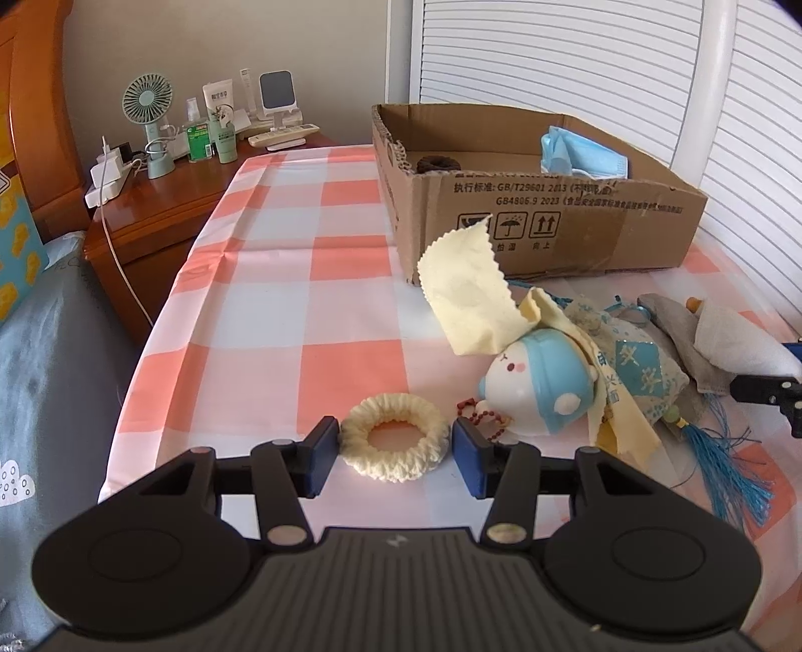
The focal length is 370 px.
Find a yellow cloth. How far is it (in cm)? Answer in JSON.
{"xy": [466, 291], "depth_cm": 15.7}
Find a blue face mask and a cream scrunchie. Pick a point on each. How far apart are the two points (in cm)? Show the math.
Blue face mask: at (561, 161), depth ≈ 25.8 cm
Cream scrunchie: at (380, 465), depth ≈ 14.2 cm
Offset in the image plane ≈ 23.8 cm
Depth offset = 25.8 - 14.2 = 11.6 cm
Distance = sqrt(offset in the image plane^2 + depth offset^2) = sqrt(23.8^2 + 11.6^2) = 26.5 cm
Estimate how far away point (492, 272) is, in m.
0.14
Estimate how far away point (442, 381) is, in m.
0.19
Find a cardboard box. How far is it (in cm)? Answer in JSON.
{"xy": [550, 225], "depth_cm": 21.5}
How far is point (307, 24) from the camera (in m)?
0.65
